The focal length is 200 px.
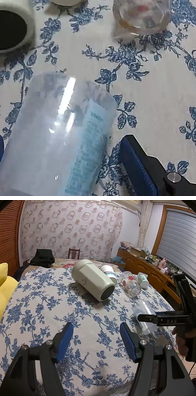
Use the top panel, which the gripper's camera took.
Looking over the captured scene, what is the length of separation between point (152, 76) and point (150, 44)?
37mm

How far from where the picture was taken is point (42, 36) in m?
0.200

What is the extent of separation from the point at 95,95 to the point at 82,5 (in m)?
0.149

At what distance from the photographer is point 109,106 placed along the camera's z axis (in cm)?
12.3

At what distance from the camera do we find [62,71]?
17.3 centimetres

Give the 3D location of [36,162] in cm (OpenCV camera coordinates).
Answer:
(-3.0, 3.4, 9.4)

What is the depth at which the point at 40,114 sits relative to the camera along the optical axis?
103mm

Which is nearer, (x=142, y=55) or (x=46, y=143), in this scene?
(x=46, y=143)

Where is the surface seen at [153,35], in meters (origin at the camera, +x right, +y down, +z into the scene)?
(0.055, -0.059, 0.179)

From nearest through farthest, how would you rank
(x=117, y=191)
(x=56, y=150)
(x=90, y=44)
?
(x=56, y=150) < (x=117, y=191) < (x=90, y=44)

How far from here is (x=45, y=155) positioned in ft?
0.312

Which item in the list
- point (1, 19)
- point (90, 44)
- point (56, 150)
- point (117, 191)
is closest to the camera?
point (56, 150)

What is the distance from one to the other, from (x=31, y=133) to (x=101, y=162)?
5.0 centimetres

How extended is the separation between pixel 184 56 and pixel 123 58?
57 mm

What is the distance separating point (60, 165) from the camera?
0.314 ft

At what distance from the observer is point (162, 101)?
0.147 meters

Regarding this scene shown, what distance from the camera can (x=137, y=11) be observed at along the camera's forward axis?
6.18 inches

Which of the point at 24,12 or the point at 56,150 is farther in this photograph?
the point at 24,12

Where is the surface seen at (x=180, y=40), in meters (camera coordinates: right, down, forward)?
(0.082, -0.053, 0.173)

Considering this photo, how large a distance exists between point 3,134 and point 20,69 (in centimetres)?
6.8

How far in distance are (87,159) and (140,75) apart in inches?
3.36

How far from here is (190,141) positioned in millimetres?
130
